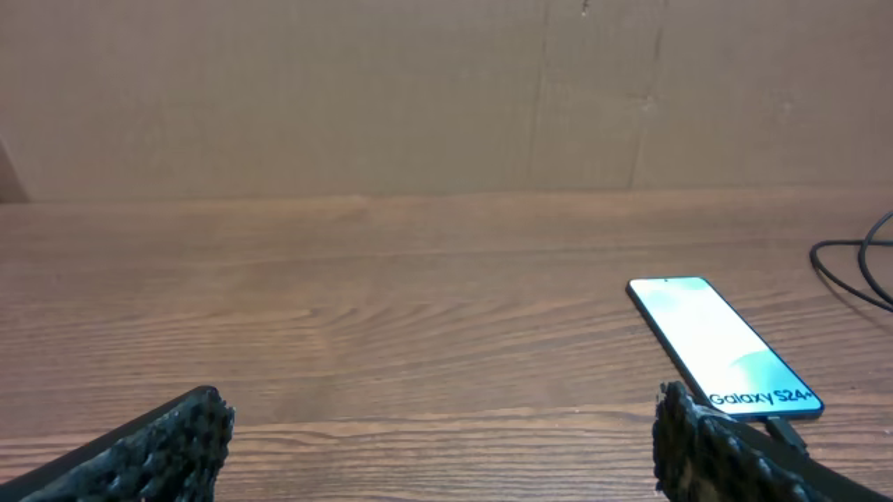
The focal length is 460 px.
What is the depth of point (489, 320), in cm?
38.8
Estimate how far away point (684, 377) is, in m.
0.328
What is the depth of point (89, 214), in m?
0.571
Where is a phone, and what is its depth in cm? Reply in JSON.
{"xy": [733, 368], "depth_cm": 32.6}
